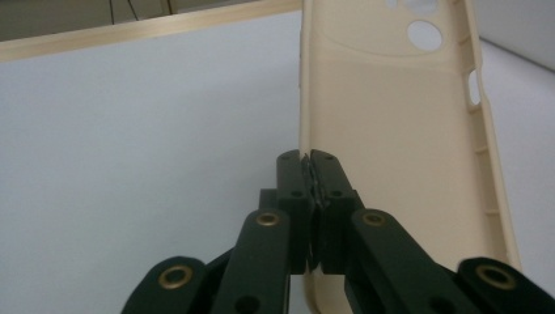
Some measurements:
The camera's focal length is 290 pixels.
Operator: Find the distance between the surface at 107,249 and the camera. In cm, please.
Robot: Close to 15.9 cm.
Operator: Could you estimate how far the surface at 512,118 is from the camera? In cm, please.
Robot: Maybe 25.6 cm.
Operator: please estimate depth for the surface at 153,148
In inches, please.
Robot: Estimated at 8.2 in.
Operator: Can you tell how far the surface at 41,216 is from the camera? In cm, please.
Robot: It's roughly 16.9 cm from the lens.
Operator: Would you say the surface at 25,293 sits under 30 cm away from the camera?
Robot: Yes
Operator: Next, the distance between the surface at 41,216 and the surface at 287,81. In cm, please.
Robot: Looks like 21.2 cm.
